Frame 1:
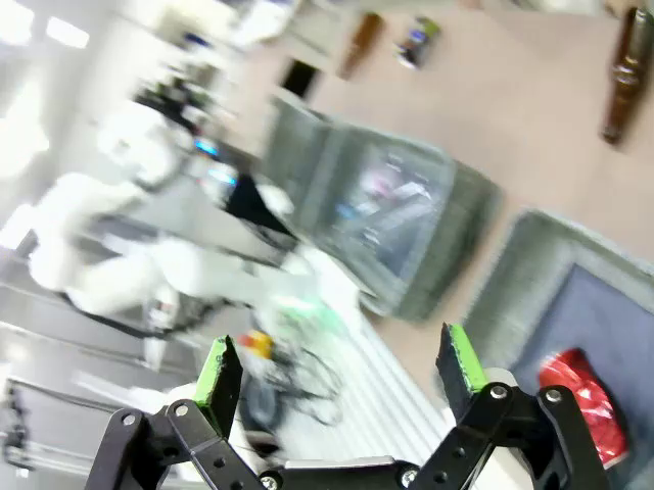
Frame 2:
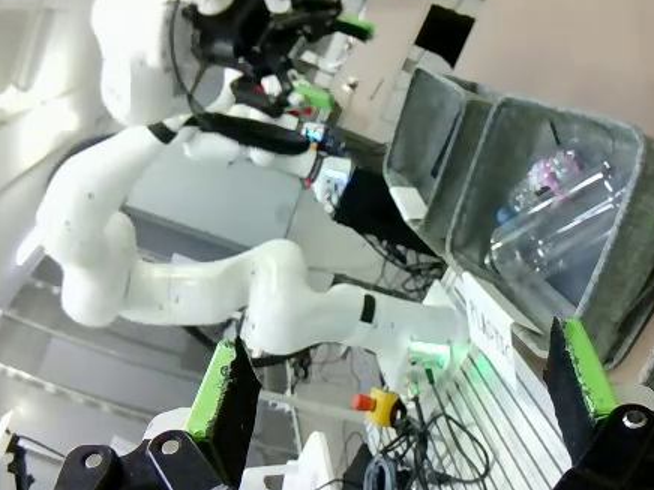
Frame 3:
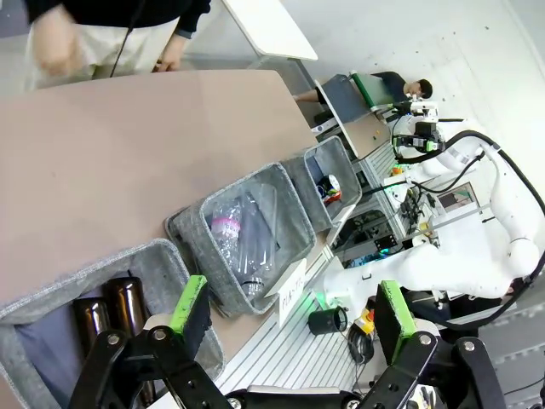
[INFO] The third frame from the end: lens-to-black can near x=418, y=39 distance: 63.1 cm.
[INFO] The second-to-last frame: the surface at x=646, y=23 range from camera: 54.4 cm.
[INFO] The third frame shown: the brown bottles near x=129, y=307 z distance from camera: 38.9 cm.
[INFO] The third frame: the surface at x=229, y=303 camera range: 51.9 cm.
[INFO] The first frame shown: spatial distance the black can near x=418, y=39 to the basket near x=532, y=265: 51.0 cm.
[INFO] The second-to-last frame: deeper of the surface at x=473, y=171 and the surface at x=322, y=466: The surface at x=322, y=466.
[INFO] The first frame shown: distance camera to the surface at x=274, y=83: 199.7 cm.
